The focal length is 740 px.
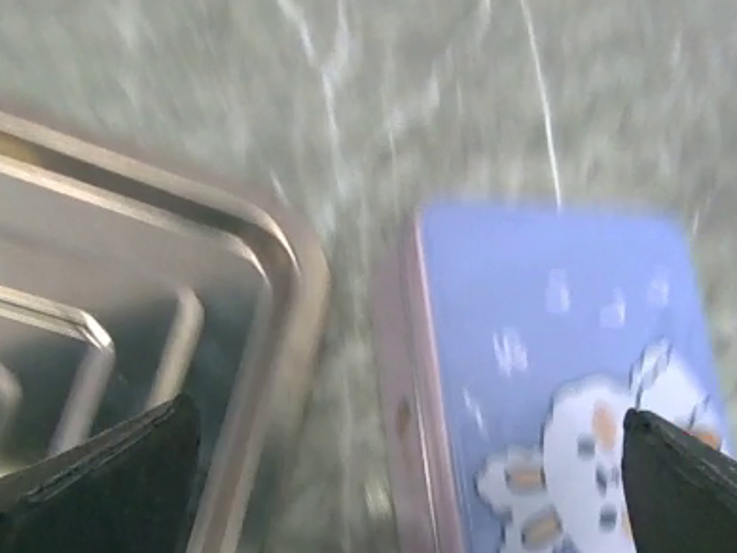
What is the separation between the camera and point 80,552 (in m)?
0.103

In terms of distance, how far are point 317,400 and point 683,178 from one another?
0.228 m

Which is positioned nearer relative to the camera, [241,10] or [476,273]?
[476,273]

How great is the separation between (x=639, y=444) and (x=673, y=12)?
357 millimetres

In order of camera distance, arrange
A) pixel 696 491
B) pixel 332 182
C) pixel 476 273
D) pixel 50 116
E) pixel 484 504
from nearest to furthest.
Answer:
1. pixel 696 491
2. pixel 484 504
3. pixel 476 273
4. pixel 50 116
5. pixel 332 182

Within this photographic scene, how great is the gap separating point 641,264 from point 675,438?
0.165m

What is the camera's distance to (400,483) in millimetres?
258

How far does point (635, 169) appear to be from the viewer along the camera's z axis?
361 millimetres

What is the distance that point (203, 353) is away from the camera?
0.261m

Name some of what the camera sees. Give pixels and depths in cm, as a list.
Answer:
- lid (554, 311): 25.3 cm

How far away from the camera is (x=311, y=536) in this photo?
9.81 inches

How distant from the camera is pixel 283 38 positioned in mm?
320

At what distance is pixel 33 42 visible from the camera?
0.930ft

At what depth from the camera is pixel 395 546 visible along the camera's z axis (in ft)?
0.845

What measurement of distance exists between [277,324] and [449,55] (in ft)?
0.514

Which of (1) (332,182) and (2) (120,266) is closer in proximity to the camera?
(2) (120,266)

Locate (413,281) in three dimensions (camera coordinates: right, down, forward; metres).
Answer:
(0.015, 0.002, 0.246)

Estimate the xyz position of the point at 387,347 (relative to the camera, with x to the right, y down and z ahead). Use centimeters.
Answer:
(0.7, 2.6, 26.6)
